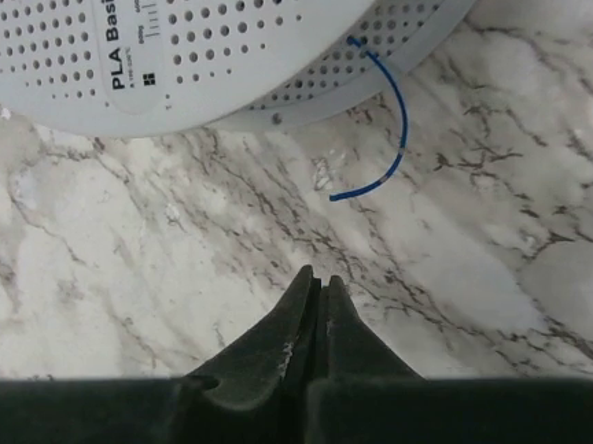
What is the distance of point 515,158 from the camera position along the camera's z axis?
0.520 ft

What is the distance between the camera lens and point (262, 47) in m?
0.118

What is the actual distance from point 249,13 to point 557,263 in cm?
11.5

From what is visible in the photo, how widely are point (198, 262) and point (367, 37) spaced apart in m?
0.110

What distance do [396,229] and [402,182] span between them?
0.016 m

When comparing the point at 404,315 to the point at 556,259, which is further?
the point at 404,315

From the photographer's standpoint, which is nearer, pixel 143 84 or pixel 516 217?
pixel 143 84

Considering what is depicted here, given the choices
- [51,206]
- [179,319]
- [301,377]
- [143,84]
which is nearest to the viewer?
[301,377]

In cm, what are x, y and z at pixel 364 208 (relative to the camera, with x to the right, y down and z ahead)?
(2.4, -0.4, 18.4)

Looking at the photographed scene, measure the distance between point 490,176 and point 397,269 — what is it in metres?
0.045

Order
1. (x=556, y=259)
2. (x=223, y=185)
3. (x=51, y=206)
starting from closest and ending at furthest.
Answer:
(x=556, y=259) → (x=223, y=185) → (x=51, y=206)

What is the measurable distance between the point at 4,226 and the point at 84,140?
7.1 centimetres

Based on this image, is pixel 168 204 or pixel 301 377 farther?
pixel 168 204

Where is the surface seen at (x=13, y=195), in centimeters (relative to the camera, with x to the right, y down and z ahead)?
(-13.3, -1.3, 26.5)

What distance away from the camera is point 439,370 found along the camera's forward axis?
7.15 inches

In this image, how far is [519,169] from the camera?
0.520ft

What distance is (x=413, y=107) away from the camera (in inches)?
6.71

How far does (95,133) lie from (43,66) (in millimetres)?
24

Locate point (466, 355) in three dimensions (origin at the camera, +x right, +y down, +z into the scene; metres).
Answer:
(0.057, 0.045, 0.176)

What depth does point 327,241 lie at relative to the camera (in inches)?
7.60

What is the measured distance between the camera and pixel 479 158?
16.3 centimetres

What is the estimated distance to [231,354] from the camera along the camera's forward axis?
9.2 cm

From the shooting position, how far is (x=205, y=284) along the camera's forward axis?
0.222 m
